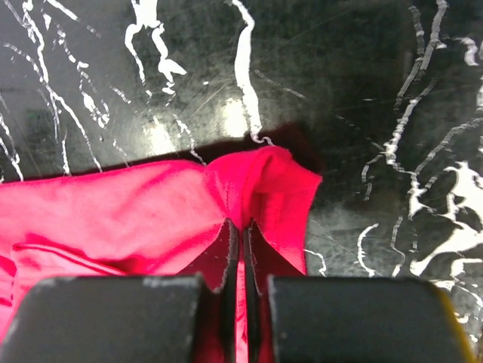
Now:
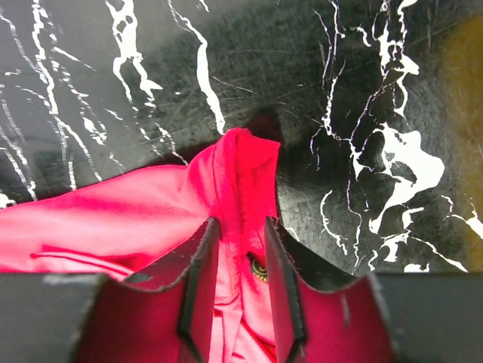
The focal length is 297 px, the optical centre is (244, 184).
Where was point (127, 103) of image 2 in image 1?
[139, 84]
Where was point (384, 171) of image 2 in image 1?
[446, 214]
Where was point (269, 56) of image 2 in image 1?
[334, 56]
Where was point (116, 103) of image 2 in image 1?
[125, 83]
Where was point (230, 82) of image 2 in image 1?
[277, 81]
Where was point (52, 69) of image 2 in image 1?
[44, 26]
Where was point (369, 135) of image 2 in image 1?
[439, 173]
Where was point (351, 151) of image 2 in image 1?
[411, 186]
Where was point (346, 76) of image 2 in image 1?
[431, 99]
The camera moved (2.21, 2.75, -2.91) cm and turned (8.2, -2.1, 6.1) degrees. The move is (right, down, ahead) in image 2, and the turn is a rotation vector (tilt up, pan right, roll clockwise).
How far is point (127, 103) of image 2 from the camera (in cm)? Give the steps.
Same point in image 1: (139, 84)
Lens distortion: small
With the camera's turn undone = (139, 84) rotated by (-8.2, 2.1, -6.1) degrees = (147, 141)
Disparity in y = 141 − 103 = 38 px
Pixels from centre = 141 − 184 = -43 px
Depth = (focal length × move down − pixels from centre × move ahead) / disparity = (297 × 2.75 − (-43) × (-2.91)) / 38 = (816.75 − 125.13) / 38 = 691.62 / 38 = 18.2 cm
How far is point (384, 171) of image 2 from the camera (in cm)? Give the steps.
Same point in image 1: (446, 214)
Lens distortion: small
With the camera's turn undone = (446, 214) rotated by (-8.2, 2.1, -6.1) degrees = (471, 236)
Disparity in x = 471 − 384 = 87 px
Pixels from centre = 471 − 244 = 227 px
Depth = (focal length × move right − pixels from centre × move ahead) / disparity = (297 × 2.21 − 227 × (-2.91)) / 87 = (656.37 − (-660.57)) / 87 = 1316.94 / 87 = 15.1 cm
